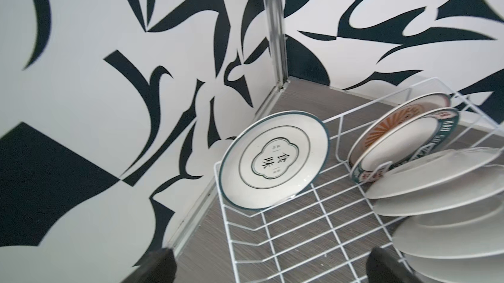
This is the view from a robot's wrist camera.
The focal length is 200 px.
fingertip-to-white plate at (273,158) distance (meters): 0.243
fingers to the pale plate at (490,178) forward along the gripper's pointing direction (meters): 0.127
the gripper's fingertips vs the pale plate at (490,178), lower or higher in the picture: lower
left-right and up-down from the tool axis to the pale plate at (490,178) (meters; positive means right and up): [+0.257, -0.045]
